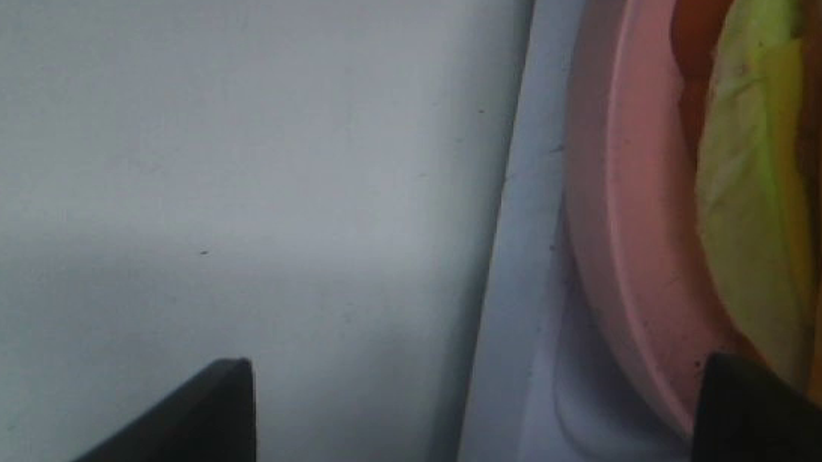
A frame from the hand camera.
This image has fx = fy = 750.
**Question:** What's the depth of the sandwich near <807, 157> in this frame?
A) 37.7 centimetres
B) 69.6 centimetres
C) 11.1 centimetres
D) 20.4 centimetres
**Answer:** D) 20.4 centimetres

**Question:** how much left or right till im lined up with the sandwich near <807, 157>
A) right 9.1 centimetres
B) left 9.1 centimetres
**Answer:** A) right 9.1 centimetres

